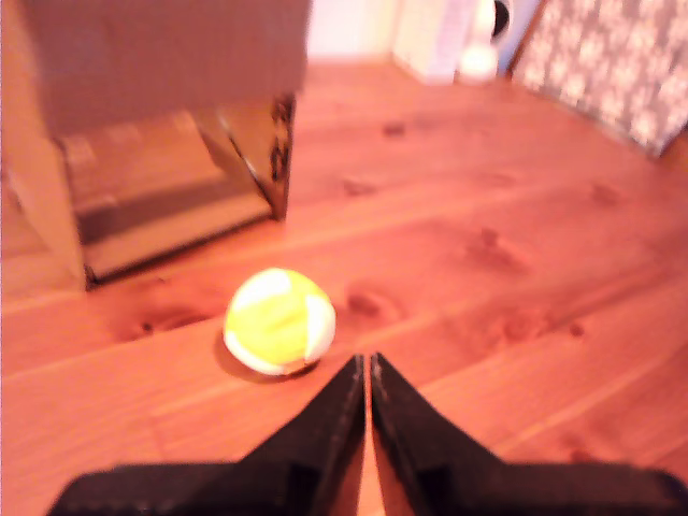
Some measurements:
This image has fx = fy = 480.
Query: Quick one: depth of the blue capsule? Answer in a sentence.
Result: I can't see the blue capsule here.
Query: Find the footbag and give the pixel.
Result: (280, 320)
